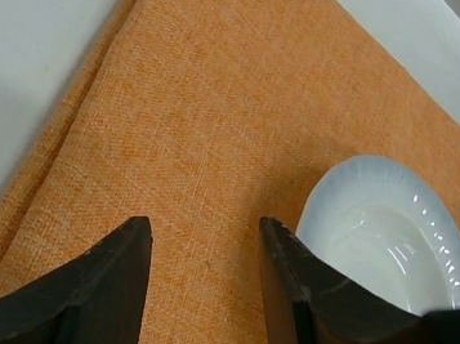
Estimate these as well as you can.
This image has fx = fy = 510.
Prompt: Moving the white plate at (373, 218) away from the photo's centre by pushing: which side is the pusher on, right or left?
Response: left

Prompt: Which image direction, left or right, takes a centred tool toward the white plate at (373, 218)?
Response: right

